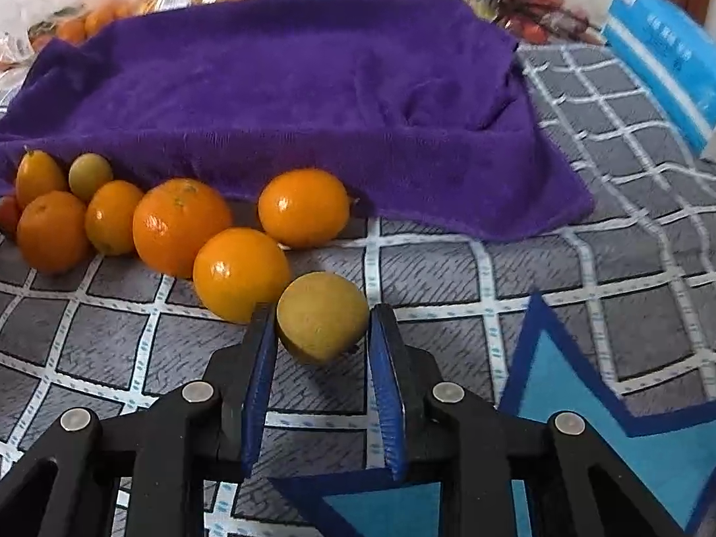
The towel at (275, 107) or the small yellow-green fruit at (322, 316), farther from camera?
The farther one is the towel.
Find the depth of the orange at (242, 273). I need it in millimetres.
Maybe 132 millimetres.
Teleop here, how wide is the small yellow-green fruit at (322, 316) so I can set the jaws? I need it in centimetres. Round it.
That'd be about 3 centimetres.
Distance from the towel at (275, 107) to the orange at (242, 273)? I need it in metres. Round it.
I get 0.14 metres.
